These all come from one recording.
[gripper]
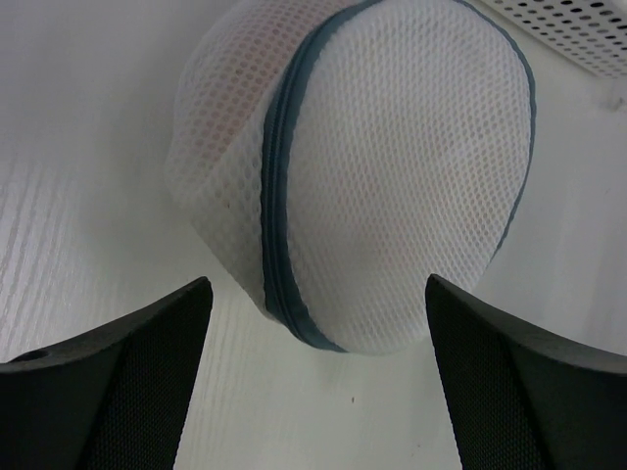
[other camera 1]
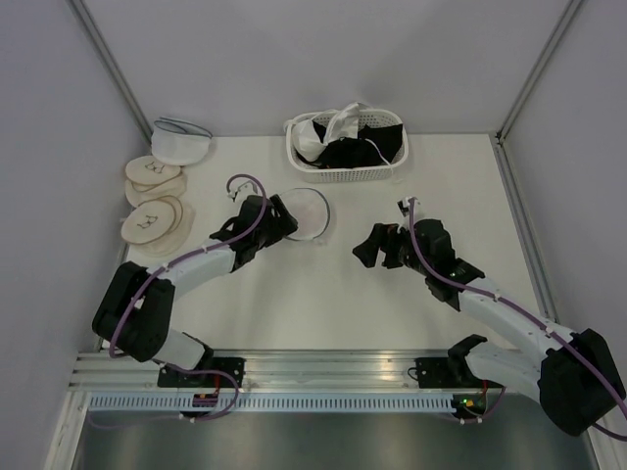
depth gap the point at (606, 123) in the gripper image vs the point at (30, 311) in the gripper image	211 millimeters
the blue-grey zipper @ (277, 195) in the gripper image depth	121 millimeters
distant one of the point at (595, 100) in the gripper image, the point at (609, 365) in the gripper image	the point at (595, 100) in the gripper image
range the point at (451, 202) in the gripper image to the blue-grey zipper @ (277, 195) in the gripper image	111 millimeters
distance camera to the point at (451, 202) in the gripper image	197 millimeters
